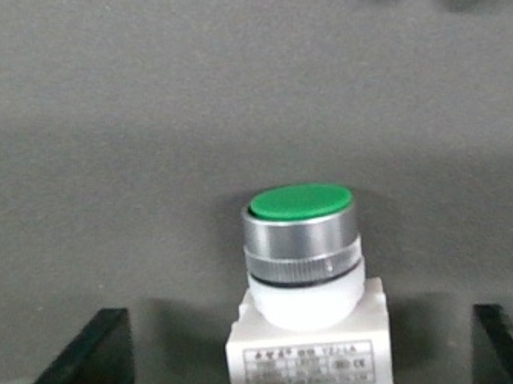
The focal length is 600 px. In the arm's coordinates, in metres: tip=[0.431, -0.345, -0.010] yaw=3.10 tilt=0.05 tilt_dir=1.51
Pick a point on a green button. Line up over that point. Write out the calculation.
Green button: pixel (302, 337)
Going straight down, the gripper lands at: (304, 347)
Offset right in the picture ≈ 0.002 m
Offset up in the picture ≈ 0.018 m
Picture right, in the arm's axes = (cos(yaw), sin(yaw)) = (cos(3.10), sin(3.10)) = (-0.999, 0.042)
Picture up, in the arm's axes = (-sin(yaw), cos(yaw)) = (-0.042, -0.999)
Move = offset right × picture right + offset up × picture up = 0.002 × (-0.999, 0.042) + 0.018 × (-0.042, -0.999) = (-0.003, -0.018) m
New position = tip + move = (0.431, -0.345) + (-0.003, -0.018) = (0.428, -0.363) m
Distance to move = √((-0.003)² + (-0.018)²) = 0.018 m
Lined up to begin with (within 0.02 m)? 0.018 < 0.02, so yes
